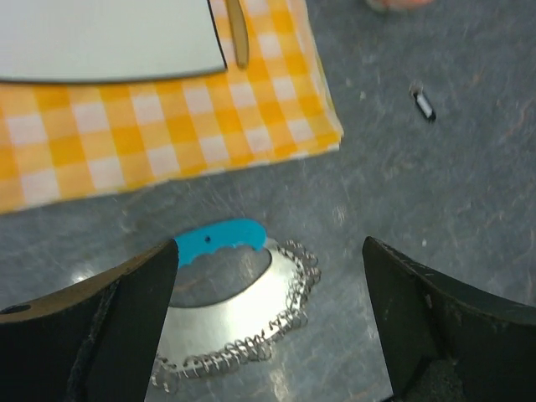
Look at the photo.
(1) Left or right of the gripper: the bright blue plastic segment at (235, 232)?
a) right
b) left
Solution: b
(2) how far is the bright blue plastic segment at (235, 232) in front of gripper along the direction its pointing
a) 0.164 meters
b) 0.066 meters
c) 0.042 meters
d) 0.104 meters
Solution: d
